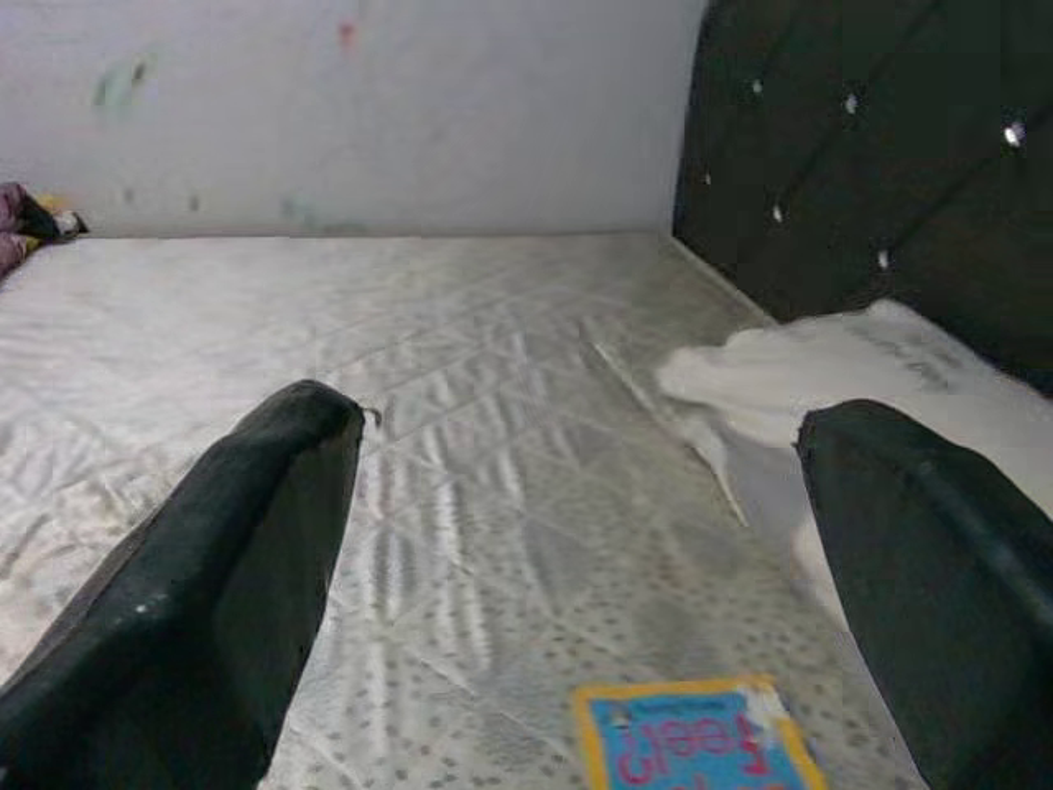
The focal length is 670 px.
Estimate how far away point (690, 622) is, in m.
0.563
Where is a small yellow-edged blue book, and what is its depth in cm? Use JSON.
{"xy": [700, 734], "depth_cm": 47.1}
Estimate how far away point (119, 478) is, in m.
0.685
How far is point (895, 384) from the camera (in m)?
0.602
